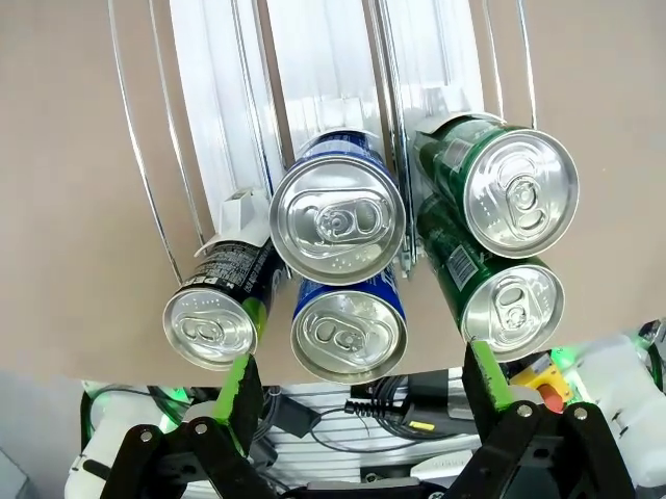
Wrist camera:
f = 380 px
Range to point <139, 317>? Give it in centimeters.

About 33.8 centimeters.

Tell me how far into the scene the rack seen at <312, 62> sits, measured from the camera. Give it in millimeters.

About 236 millimeters.

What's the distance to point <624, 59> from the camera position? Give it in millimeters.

About 217 millimeters.

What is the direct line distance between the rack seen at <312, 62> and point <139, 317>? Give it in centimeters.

About 28.2 centimeters.

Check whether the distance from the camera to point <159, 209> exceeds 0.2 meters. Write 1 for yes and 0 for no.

1

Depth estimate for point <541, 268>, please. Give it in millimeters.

About 144 millimeters.

